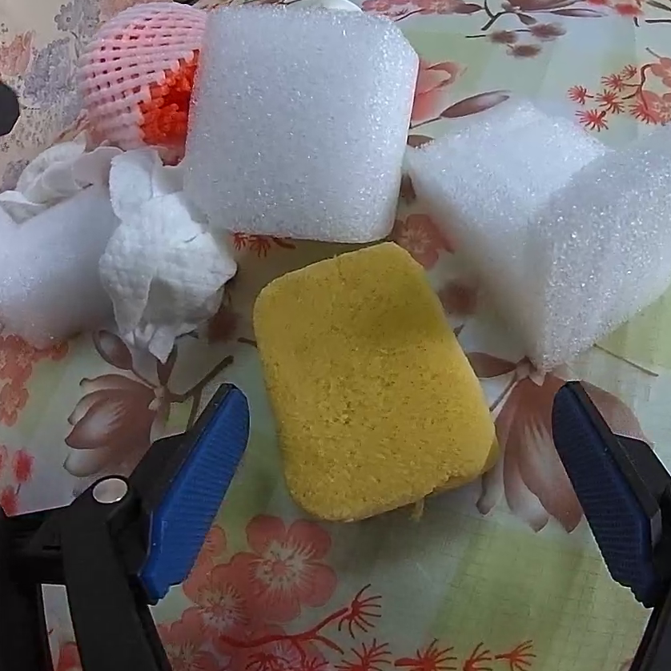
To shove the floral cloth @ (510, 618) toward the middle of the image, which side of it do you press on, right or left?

Right

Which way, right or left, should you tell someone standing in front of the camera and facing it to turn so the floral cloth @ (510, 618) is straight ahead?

Left

